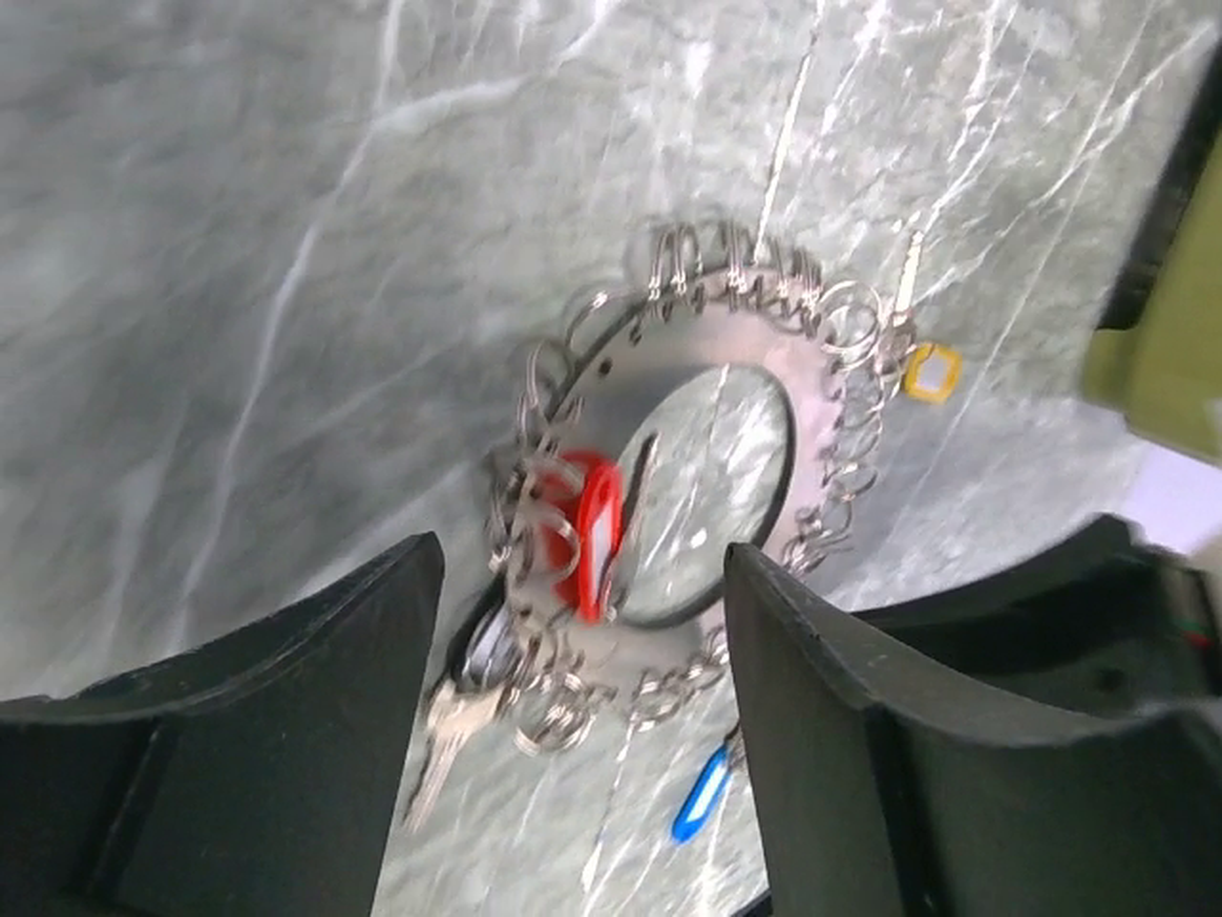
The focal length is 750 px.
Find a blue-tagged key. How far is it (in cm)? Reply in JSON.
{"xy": [722, 763], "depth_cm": 31.4}
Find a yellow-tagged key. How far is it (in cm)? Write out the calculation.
Location: (930, 377)
Edges: (923, 400), (941, 346)
Size in pixels = sqrt((941 - 923)**2 + (400 - 346)**2) = 57 px
Physical size ~ 2.2 cm
Distance = focal length * physical size / size in pixels = 750 * 2.2 / 57 = 28.9 cm
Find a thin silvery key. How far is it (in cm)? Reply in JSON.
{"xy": [455, 715], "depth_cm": 19.9}
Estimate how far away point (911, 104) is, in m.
0.224
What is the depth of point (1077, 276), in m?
0.368
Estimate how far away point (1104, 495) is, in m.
0.593
